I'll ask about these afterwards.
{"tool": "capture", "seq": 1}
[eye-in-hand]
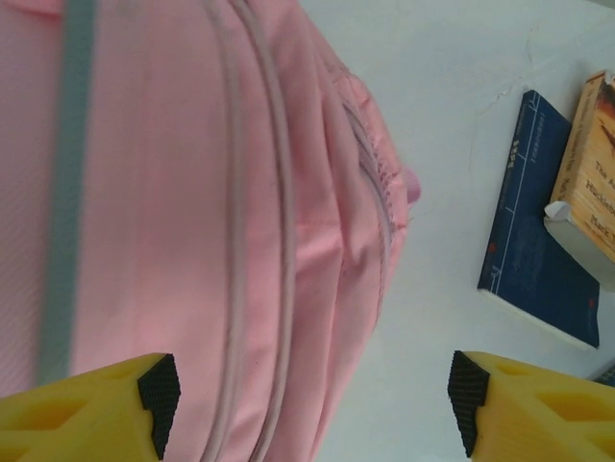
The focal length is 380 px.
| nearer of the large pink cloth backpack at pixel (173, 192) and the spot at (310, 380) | The large pink cloth backpack at pixel (173, 192). |
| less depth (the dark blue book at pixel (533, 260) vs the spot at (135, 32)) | The spot at (135, 32). |
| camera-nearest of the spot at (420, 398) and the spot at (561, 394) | The spot at (561, 394). |
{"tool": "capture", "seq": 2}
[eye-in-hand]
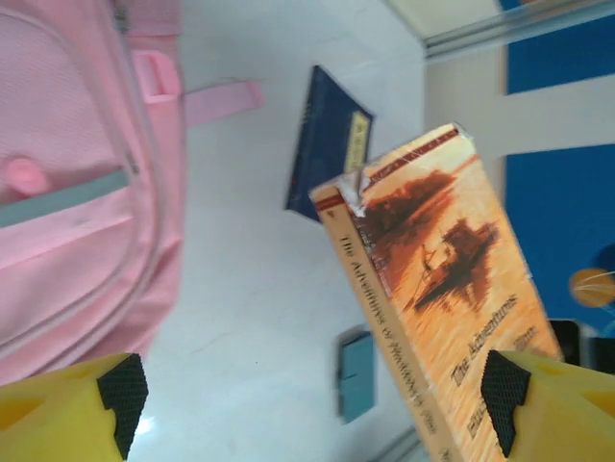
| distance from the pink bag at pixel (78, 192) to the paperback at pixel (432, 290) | 18.0 centimeters. |
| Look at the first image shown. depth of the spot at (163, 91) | 14.5 centimeters. |
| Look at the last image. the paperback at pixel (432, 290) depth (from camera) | 17.3 centimeters. |
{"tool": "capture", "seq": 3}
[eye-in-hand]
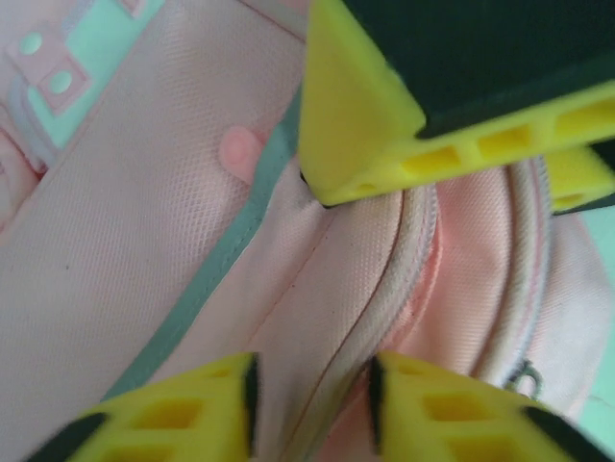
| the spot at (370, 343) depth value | 9.2 centimeters. |
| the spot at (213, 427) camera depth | 6.1 centimeters. |
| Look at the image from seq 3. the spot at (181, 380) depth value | 7.5 centimeters. |
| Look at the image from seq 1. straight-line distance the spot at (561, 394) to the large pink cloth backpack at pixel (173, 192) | 12.8 centimeters. |
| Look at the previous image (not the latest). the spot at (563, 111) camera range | 63.2 centimeters. |
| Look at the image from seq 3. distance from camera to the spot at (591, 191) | 8.7 centimeters. |
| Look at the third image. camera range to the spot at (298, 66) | 13.4 centimeters. |
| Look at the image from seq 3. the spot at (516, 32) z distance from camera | 4.6 centimeters. |
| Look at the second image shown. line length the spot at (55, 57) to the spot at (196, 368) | 25.4 centimeters. |
